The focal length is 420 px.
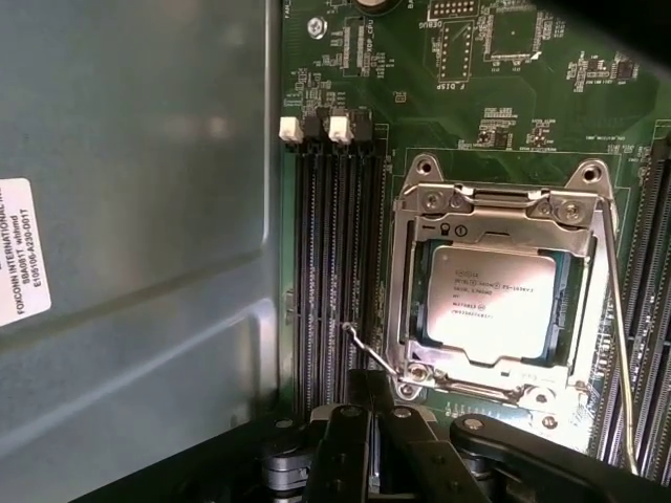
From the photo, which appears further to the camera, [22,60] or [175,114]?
[175,114]

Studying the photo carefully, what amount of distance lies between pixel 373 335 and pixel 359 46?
11.6 cm

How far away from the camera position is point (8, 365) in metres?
0.088

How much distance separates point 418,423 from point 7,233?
106 millimetres

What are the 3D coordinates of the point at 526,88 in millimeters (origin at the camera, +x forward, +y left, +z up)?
(139, -65, 57)

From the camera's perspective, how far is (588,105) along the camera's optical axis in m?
0.134

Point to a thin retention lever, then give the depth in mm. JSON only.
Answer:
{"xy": [622, 337], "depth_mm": 141}

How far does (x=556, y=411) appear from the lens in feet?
0.508

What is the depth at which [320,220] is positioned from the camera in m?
0.173

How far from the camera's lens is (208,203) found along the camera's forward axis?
0.468ft

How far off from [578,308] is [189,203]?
13.8 cm

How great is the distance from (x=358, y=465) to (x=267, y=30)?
0.516ft

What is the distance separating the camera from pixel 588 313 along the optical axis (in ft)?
0.475

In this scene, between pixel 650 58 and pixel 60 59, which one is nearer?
pixel 60 59

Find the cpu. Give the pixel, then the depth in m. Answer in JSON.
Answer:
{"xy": [492, 306], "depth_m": 0.150}

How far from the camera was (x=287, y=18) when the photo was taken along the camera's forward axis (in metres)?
0.165

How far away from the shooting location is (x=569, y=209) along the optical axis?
0.137 meters

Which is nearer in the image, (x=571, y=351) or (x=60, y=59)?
(x=60, y=59)

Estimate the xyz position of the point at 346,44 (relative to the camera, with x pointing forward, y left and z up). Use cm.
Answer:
(15.9, -0.4, 8.2)
